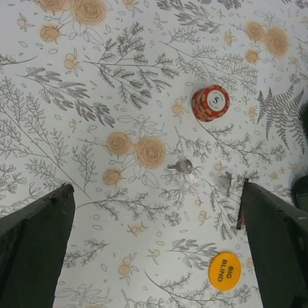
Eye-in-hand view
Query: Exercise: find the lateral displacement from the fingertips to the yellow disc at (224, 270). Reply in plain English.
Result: The sideways correction needed to align the end effector with the yellow disc at (224, 270) is 0.084 metres to the right.
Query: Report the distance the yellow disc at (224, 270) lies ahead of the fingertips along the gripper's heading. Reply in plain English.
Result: The approach-axis offset between the TCP and the yellow disc at (224, 270) is 0.068 metres.
